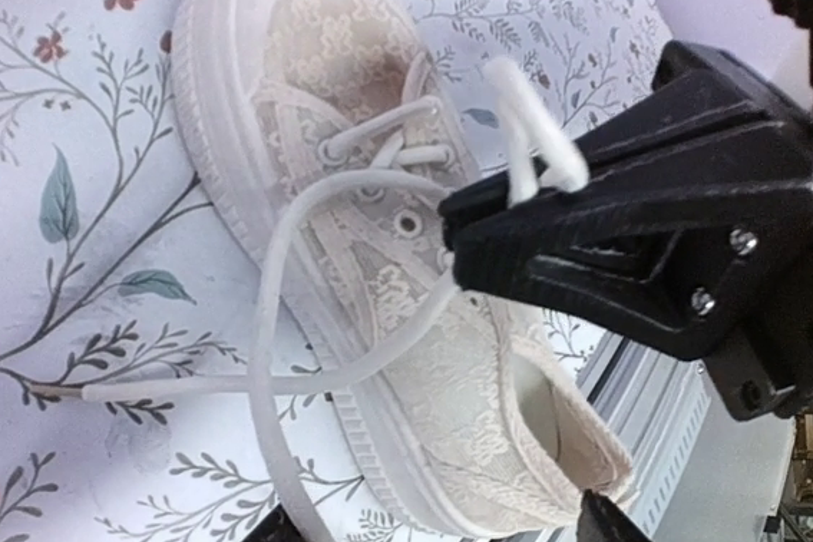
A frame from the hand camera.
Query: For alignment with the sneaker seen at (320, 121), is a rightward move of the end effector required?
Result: No.
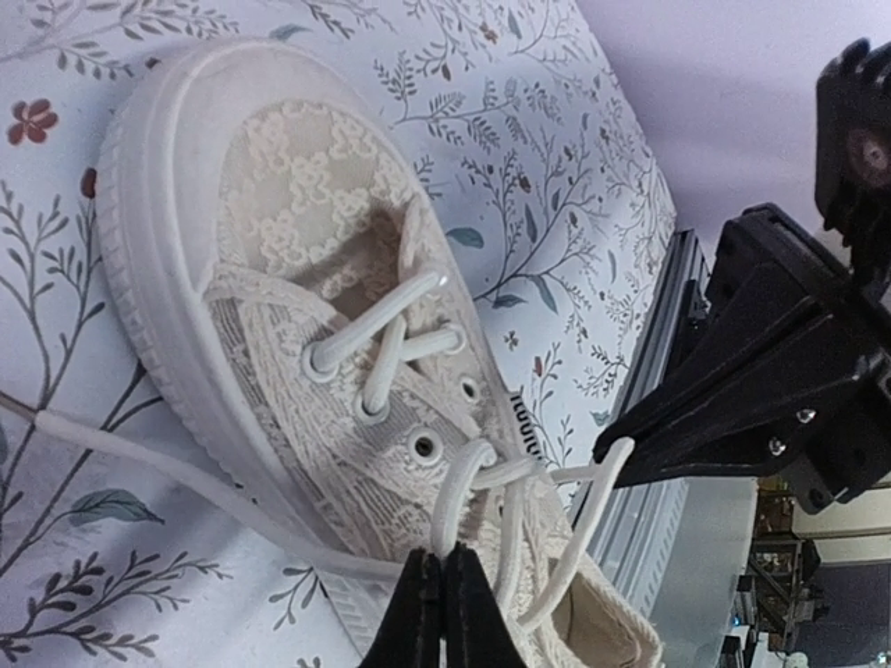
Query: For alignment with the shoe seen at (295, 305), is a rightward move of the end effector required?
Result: No.
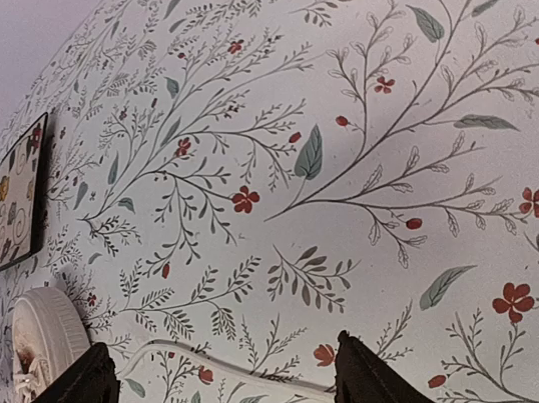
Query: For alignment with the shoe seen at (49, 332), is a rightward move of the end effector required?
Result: No.
